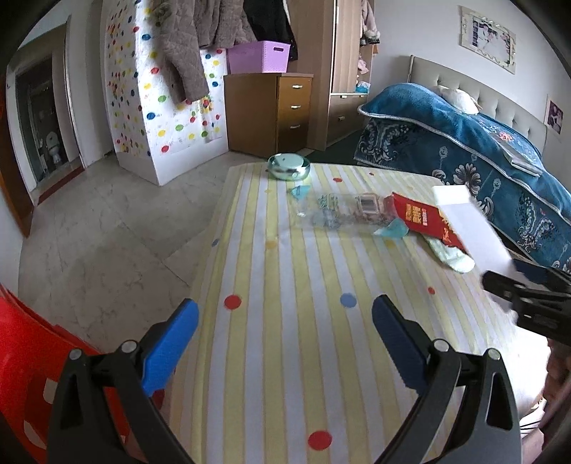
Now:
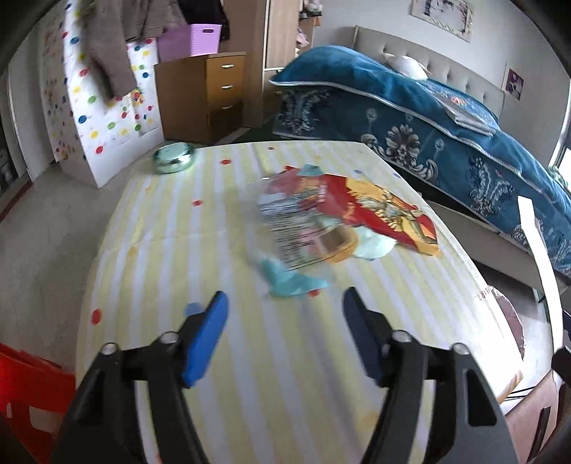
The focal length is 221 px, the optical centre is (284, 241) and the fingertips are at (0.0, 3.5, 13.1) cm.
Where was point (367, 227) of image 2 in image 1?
[459, 248]
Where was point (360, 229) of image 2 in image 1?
[454, 249]
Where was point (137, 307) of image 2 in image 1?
[288, 295]
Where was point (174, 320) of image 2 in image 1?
[331, 310]
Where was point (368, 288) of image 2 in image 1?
[463, 295]
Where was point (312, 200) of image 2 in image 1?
[419, 222]
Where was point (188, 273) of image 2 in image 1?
[336, 269]
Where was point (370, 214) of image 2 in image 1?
[459, 239]
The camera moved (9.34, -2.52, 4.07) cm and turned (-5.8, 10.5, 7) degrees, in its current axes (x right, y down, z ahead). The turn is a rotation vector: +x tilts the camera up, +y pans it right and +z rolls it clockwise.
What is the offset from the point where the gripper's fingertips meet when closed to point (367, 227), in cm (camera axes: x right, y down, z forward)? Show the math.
Same point in image 1: (459, 248)
Lens distortion: too large to triangulate
Estimated depth ≈ 21.1 cm
Right of the camera ≈ 8.3 cm
Down from the camera ≈ -1.4 cm
From the fingertips = (right, down, depth) - fingertips = (8.3, -1.4, 21.1) - (0.0, 3.5, 13.1) = (8.3, -4.9, 8.0) cm
Between the fingers? no
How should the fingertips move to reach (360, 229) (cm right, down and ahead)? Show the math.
Same point in image 1: (454, 249)
Lens distortion: too large to triangulate
Estimated depth ≈ 20.8 cm
Right of the camera ≈ 7.5 cm
Down from the camera ≈ -1.2 cm
From the fingertips = (right, down, depth) - fingertips = (7.5, -1.2, 20.8) - (0.0, 3.5, 13.1) = (7.5, -4.7, 7.7) cm
Between the fingers? no
